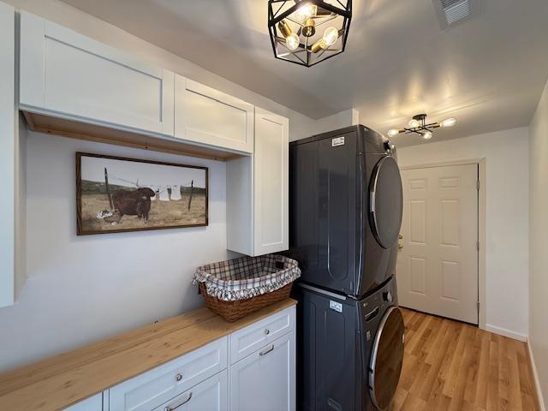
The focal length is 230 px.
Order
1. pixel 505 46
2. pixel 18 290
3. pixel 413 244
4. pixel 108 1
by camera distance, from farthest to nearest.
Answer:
1. pixel 413 244
2. pixel 505 46
3. pixel 108 1
4. pixel 18 290

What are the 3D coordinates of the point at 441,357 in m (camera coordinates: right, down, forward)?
(1.65, 1.50, 2.22)

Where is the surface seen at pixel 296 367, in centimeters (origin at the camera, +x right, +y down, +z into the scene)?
(16, 114, 159)

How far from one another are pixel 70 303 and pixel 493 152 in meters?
4.00

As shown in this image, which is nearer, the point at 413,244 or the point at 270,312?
the point at 270,312

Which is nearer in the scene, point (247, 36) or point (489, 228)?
point (247, 36)

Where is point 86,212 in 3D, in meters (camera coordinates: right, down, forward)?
(-0.88, 0.03, 1.05)

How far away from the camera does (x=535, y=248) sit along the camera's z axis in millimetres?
2000

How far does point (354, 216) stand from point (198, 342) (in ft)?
3.38

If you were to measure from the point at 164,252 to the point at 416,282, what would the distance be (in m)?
3.31

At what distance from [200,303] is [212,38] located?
154 centimetres

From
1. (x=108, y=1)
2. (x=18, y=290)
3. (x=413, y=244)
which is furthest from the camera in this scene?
(x=413, y=244)

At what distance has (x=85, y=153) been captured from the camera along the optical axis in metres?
1.05

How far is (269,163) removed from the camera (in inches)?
58.1

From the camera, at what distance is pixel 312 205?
1550 mm

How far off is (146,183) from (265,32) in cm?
100

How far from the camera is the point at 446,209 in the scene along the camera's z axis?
294 centimetres

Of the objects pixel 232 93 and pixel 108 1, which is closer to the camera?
pixel 108 1

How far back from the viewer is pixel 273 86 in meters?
1.65

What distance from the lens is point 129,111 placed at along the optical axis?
92 centimetres

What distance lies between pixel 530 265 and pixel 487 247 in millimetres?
403

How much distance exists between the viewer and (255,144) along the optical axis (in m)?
1.39

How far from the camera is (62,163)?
1011mm
